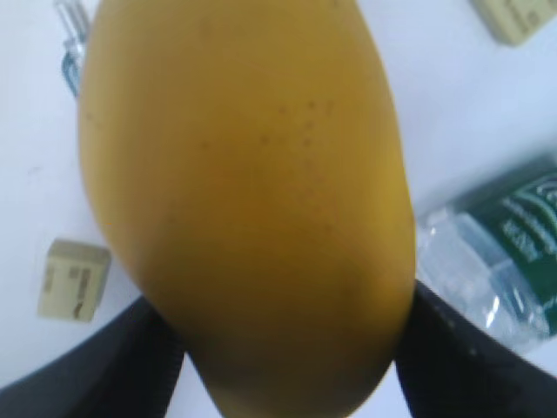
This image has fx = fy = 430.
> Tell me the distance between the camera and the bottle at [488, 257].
15.7 cm
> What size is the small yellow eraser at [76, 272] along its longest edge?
3.2 cm
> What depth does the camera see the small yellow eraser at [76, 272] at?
16.5 cm
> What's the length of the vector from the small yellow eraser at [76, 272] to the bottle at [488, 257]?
15.4 cm
